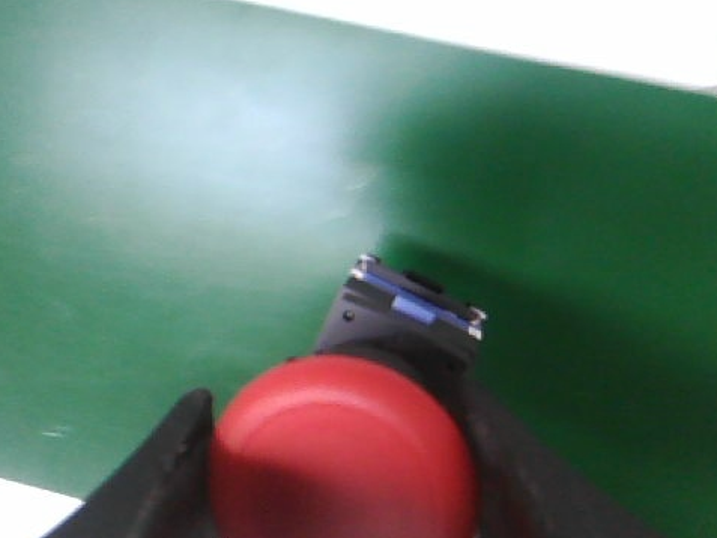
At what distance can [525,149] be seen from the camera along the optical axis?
0.193 metres

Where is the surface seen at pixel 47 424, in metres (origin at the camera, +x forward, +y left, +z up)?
(0.214, 0.090, -0.045)

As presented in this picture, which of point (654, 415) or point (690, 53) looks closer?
point (654, 415)

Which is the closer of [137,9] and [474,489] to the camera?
[474,489]

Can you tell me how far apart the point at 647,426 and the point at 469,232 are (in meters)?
0.070

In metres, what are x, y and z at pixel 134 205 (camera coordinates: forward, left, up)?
(0.203, 0.062, 0.018)

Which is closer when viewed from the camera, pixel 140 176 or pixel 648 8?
pixel 140 176

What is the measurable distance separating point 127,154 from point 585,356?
0.444 feet

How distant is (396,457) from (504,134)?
12.2 cm

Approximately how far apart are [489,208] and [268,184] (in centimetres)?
5.9

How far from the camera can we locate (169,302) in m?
0.206

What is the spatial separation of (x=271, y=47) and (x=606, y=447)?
139mm

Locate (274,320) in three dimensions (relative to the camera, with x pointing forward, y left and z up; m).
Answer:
(0.205, 0.023, -0.014)

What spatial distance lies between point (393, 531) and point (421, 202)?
0.117 metres

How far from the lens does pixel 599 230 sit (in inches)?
7.69

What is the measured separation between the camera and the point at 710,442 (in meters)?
0.203

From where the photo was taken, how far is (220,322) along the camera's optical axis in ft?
0.676

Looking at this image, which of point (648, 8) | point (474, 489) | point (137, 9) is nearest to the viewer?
point (474, 489)

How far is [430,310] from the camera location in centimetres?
12.8

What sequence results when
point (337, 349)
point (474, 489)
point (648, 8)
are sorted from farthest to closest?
point (648, 8) > point (337, 349) > point (474, 489)

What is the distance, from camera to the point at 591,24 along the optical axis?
0.816 ft

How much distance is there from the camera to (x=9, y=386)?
0.702 feet

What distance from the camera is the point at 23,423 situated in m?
0.215
